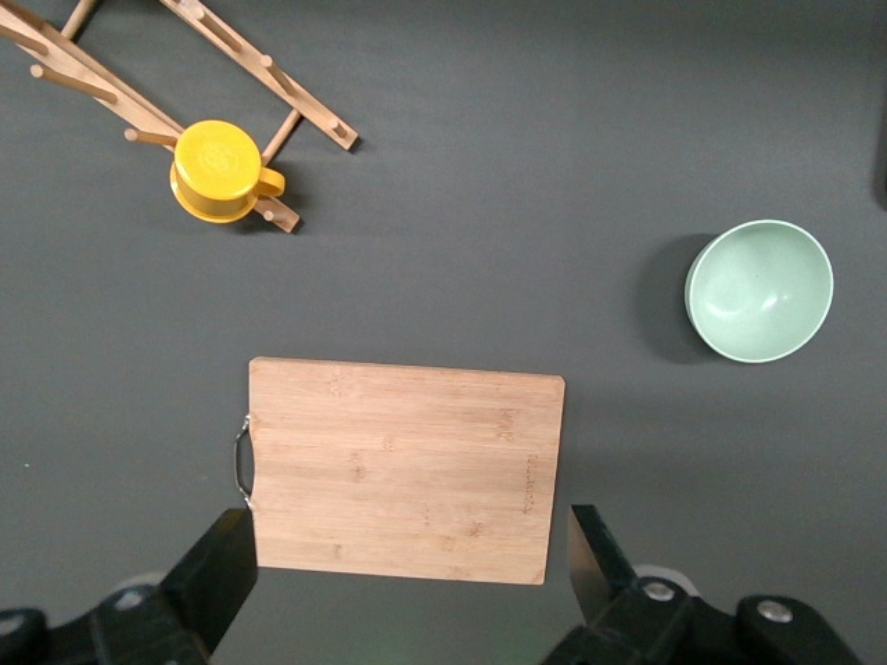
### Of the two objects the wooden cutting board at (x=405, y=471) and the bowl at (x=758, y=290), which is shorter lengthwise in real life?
the bowl

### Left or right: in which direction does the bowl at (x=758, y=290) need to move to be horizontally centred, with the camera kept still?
left

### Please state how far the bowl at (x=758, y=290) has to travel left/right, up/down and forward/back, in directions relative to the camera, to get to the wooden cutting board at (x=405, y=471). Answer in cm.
left 35.9cm, down 19.2cm and forward 4.0cm

